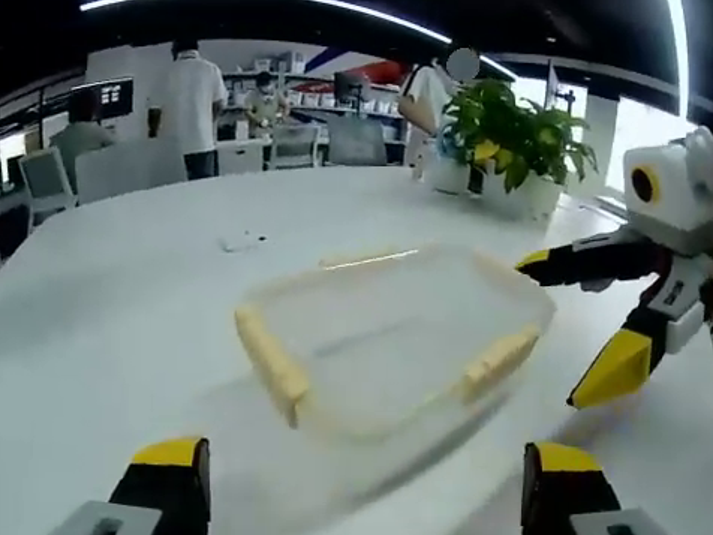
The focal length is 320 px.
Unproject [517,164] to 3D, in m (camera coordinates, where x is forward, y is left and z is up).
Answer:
(0.593, -0.339, 0.229)

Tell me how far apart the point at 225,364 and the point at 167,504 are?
0.510 feet

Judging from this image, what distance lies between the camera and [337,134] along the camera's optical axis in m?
2.274

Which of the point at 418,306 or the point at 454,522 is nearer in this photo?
the point at 454,522

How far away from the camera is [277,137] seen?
9.423 feet

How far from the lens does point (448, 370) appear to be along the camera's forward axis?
8.49 inches

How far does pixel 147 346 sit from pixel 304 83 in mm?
6031

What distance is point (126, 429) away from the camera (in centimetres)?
13.9

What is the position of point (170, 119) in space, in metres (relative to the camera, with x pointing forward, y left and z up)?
(1.913, 1.408, 1.153)

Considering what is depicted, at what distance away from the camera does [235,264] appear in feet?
1.144

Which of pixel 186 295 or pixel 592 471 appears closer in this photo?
pixel 592 471

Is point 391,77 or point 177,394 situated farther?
point 391,77

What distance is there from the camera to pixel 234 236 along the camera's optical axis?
0.429 meters

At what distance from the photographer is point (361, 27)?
4.311m

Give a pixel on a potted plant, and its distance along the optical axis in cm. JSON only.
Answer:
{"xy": [502, 129], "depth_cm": 59.4}

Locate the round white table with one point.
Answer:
[75,331]

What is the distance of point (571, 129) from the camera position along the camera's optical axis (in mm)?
531

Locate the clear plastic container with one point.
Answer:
[382,331]

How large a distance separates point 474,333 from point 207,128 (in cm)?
253.6

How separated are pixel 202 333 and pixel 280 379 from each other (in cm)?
15.8
